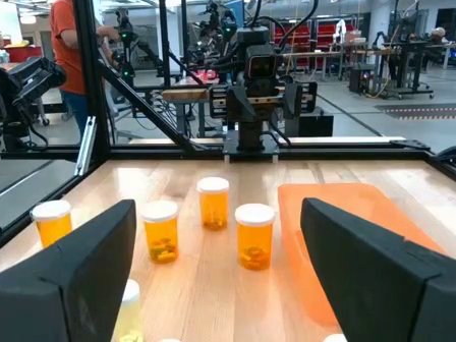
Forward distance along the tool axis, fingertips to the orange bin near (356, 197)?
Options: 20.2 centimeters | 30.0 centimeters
30.0 centimeters
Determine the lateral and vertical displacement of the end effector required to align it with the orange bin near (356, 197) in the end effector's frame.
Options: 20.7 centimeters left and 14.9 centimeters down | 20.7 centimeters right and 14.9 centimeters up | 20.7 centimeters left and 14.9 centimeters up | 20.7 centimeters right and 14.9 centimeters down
20.7 centimeters right and 14.9 centimeters down
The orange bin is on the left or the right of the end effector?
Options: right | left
right
